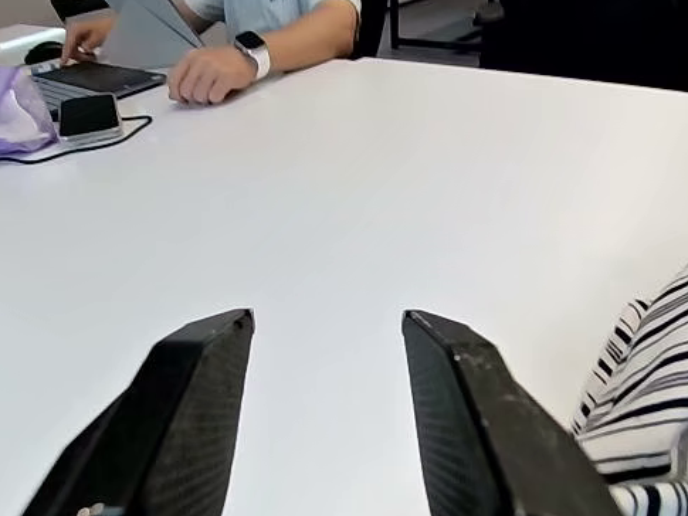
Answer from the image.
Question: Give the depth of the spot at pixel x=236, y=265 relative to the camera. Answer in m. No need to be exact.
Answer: 0.33m

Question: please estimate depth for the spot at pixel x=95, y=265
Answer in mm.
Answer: 347mm

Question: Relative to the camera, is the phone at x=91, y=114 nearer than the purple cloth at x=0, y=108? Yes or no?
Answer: no

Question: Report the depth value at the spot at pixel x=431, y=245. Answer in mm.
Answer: 334mm

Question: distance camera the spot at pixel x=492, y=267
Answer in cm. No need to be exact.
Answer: 31cm

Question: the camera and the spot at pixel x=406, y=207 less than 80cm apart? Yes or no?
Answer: yes

